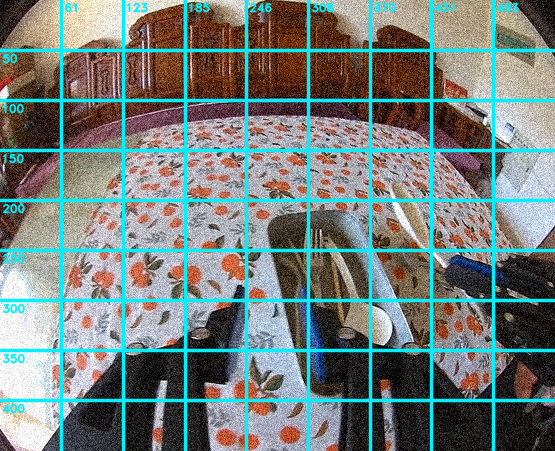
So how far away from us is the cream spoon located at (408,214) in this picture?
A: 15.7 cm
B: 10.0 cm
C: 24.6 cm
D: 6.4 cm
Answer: A: 15.7 cm
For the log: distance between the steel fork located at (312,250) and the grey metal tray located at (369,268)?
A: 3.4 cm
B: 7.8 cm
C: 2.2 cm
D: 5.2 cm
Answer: B: 7.8 cm
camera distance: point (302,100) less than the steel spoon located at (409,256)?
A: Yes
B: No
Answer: B: No
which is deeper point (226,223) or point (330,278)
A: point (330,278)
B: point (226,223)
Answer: B: point (226,223)
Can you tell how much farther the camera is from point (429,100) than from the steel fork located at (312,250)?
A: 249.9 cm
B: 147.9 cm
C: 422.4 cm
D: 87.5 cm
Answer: D: 87.5 cm
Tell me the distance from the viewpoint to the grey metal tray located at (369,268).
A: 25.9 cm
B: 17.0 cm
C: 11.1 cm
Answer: A: 25.9 cm
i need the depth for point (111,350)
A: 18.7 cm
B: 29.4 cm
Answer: A: 18.7 cm
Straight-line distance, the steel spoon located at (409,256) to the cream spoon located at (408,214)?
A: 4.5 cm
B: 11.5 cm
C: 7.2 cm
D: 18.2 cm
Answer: D: 18.2 cm
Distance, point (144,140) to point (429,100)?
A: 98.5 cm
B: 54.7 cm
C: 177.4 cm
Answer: C: 177.4 cm
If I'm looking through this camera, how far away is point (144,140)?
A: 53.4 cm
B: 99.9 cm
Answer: A: 53.4 cm
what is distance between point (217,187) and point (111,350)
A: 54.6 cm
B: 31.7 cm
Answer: B: 31.7 cm
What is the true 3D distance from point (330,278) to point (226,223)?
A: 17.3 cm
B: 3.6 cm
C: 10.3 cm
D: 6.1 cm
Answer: A: 17.3 cm
